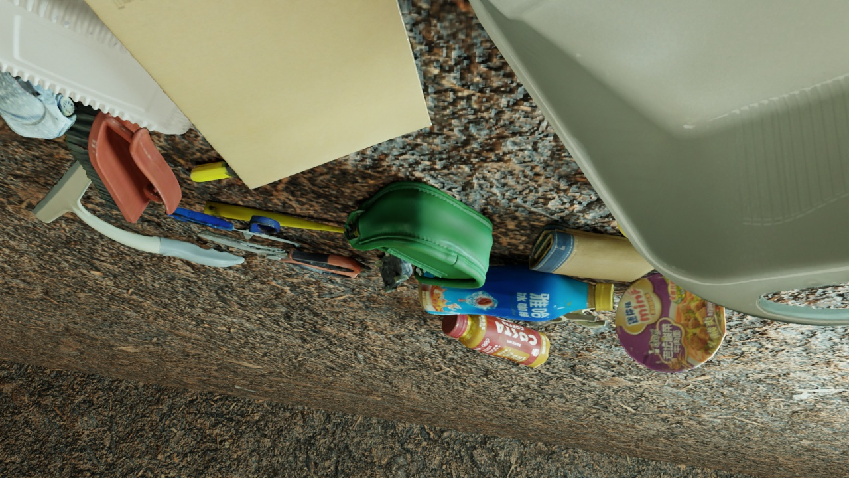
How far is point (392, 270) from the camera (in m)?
0.72
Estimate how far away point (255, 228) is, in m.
0.68
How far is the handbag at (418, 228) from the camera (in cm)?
61.0
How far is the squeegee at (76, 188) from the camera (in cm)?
76.7
